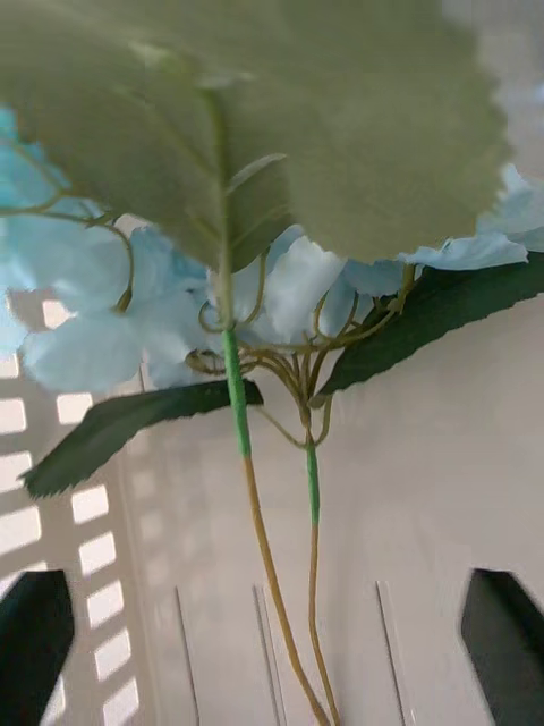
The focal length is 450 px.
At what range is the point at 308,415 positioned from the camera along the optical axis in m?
0.187

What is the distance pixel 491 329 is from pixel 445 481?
0.064 meters

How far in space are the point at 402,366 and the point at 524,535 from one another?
79 millimetres

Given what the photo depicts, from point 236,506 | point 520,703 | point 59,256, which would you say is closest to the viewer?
point 520,703

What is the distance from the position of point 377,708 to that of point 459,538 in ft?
0.281

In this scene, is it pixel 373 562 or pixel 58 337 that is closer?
pixel 58 337

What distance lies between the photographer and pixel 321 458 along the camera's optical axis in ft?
0.665

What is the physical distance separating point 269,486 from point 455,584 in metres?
0.089

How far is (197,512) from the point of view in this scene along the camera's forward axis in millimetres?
232

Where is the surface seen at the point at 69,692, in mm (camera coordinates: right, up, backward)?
(-92, -151, -202)

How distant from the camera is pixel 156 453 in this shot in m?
0.243

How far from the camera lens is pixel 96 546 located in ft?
0.756

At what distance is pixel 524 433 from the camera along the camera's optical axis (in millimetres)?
169

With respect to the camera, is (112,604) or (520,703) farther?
(112,604)

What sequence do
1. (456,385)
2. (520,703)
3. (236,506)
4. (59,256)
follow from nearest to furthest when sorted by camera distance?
(520,703), (59,256), (456,385), (236,506)

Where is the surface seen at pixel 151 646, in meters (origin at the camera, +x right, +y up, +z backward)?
(-0.065, -0.156, -0.242)

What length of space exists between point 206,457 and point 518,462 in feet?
0.464

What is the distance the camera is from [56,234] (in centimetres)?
13.4

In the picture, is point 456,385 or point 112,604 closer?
point 456,385

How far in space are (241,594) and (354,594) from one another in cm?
5.8

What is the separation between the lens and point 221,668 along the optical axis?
224mm

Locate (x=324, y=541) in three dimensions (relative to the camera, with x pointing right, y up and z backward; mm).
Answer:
(25, -81, -202)

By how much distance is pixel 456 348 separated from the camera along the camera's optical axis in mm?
179
